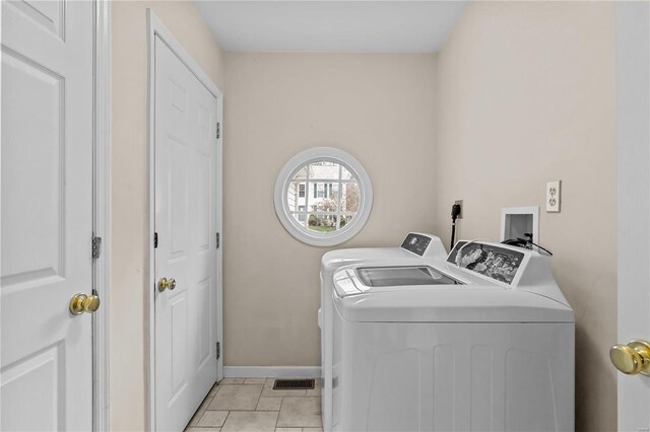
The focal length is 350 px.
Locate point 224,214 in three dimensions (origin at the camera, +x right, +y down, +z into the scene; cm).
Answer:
(-75, -1, 262)

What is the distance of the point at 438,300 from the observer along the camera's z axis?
3.36 ft

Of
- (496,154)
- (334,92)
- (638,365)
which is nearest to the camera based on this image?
(638,365)

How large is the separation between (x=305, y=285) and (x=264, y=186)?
0.81 m

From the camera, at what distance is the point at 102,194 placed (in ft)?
3.89

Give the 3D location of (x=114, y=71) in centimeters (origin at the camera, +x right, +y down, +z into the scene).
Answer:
(-77, -53, 128)

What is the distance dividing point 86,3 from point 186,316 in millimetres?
1547

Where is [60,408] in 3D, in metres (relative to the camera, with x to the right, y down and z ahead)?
(-0.77, 0.56, 1.02)

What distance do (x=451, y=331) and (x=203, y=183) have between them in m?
1.79

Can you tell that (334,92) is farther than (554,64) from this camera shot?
Yes

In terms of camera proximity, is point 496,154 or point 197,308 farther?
point 197,308

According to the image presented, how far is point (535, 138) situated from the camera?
1333mm

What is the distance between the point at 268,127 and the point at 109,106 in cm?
146

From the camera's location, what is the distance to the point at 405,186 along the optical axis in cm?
263

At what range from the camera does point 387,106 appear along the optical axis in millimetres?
2623

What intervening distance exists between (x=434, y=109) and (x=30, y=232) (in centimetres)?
249

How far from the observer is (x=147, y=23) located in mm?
1531

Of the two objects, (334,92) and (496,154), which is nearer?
(496,154)

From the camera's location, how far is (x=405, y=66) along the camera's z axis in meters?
2.62

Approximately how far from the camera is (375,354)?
1009 millimetres

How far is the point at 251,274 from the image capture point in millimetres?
2633

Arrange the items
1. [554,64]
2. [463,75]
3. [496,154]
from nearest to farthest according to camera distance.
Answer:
[554,64] < [496,154] < [463,75]

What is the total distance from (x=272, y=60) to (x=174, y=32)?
0.93 meters
